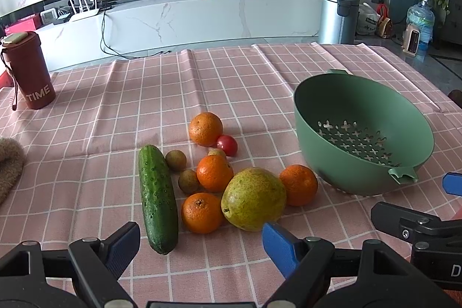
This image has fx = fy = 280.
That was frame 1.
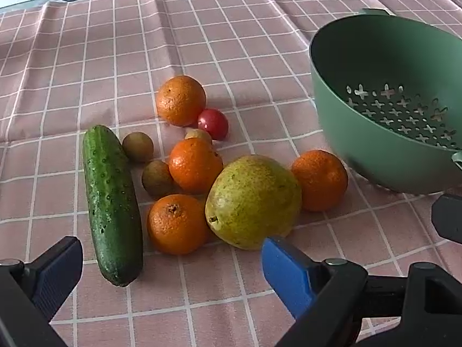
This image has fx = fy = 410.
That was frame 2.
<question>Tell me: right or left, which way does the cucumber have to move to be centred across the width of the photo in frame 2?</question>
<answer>right</answer>
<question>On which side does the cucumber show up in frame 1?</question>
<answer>left</answer>
